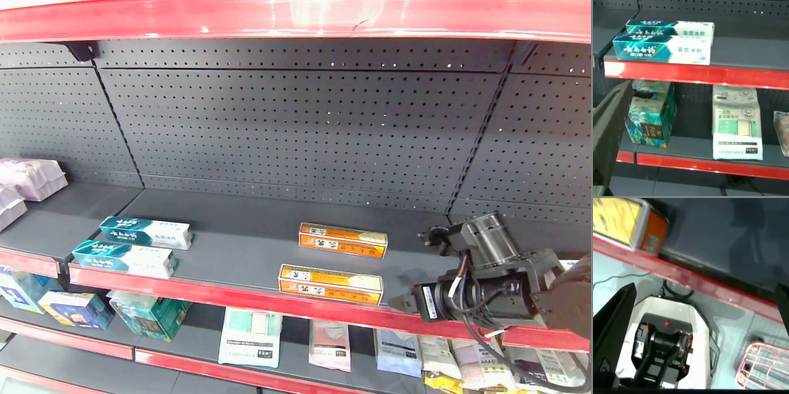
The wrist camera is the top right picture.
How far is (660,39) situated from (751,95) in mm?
471

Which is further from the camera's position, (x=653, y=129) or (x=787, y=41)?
(x=653, y=129)

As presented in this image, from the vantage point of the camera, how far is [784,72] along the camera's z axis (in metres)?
0.42

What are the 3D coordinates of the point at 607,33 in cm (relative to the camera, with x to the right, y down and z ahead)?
(-21.3, -16.4, 52.9)

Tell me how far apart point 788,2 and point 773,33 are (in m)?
0.14

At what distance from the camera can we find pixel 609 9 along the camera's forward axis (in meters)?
0.66

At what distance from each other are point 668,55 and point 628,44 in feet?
0.28

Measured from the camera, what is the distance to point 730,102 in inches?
29.79

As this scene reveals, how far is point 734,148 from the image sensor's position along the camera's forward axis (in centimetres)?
69.1

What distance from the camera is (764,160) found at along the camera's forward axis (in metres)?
0.70

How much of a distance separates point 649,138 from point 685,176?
0.43m

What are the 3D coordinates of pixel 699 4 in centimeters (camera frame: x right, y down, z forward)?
(2.8, -29.4, 63.6)

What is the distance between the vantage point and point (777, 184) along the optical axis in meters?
1.02

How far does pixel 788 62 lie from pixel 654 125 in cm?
42.0

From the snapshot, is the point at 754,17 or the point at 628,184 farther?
the point at 628,184

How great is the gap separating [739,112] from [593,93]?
2.119 feet

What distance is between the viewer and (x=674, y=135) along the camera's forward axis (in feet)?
2.55

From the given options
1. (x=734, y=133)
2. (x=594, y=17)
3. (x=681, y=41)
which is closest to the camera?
(x=681, y=41)

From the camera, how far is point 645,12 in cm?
65.4

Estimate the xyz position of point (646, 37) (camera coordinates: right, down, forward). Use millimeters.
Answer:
(-95, -128, 437)

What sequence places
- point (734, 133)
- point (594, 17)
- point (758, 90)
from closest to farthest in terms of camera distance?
point (594, 17) < point (734, 133) < point (758, 90)

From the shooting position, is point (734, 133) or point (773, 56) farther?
point (734, 133)

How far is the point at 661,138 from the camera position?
69.5 centimetres
